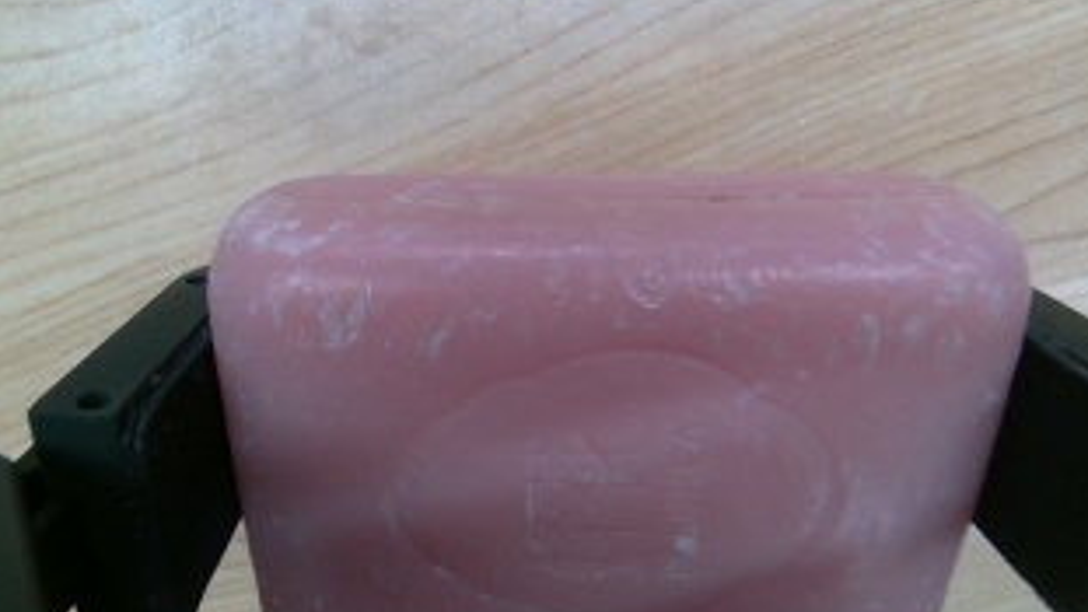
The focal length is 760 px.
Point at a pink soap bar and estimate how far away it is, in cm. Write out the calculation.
Location: (617, 400)
Edge pixels: (229, 417), (995, 417)
Size in pixels = 995 - 229 = 766 px
Actual size ≈ 7.6 cm
Distance from the camera = focal length × actual size / size in pixels = 760 × 7.6 / 766 = 7.5 cm
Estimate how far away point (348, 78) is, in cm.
12.9
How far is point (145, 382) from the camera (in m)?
0.07
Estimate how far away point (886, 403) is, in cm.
7.2
